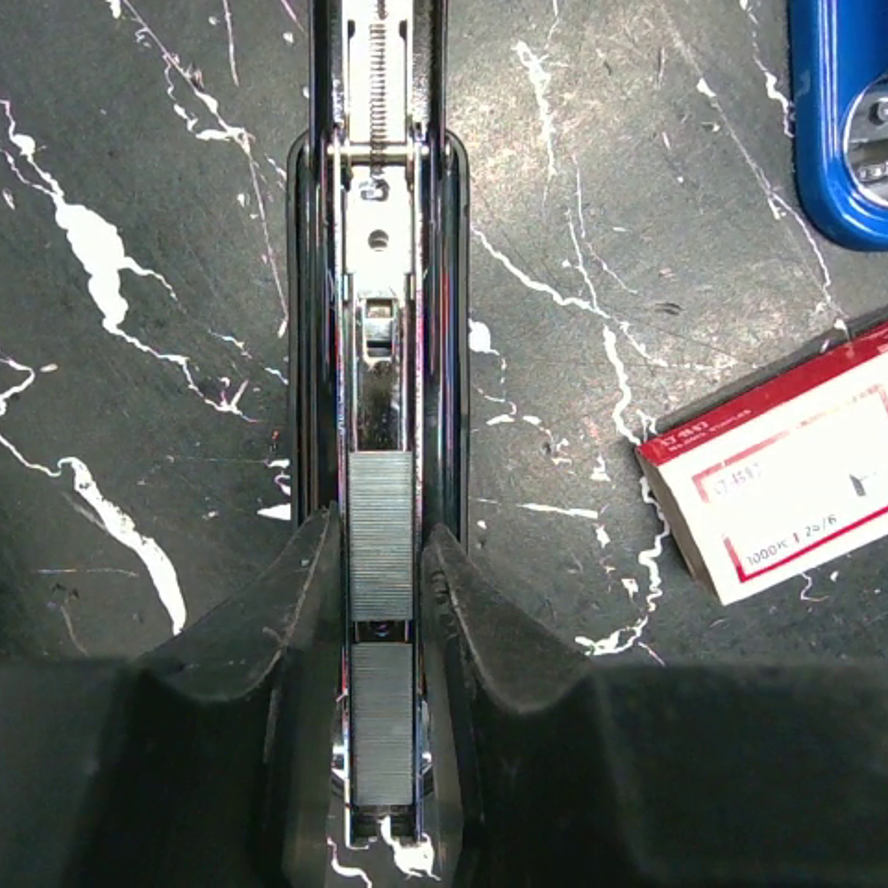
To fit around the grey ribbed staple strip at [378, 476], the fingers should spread 0.011 metres.
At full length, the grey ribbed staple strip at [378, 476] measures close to 0.030 metres.
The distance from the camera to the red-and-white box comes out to 0.148 metres.
